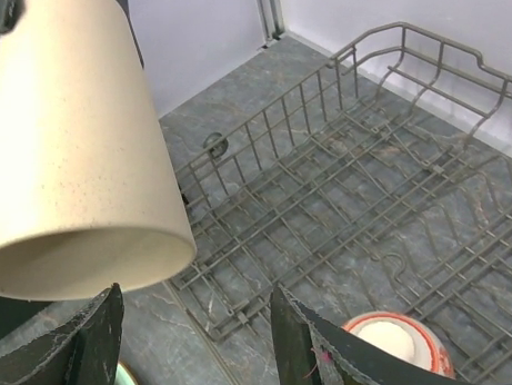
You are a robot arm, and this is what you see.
Which way across the photo must the tall beige cup be dragged so that it reaches the dish rack at <345, 198>? Answer right or left. Answer in JSON.
Answer: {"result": "right"}
Measured from the camera, is the tall beige cup closer or farther than the dish rack at <345, 198>? Answer in JSON.
Answer: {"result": "closer"}
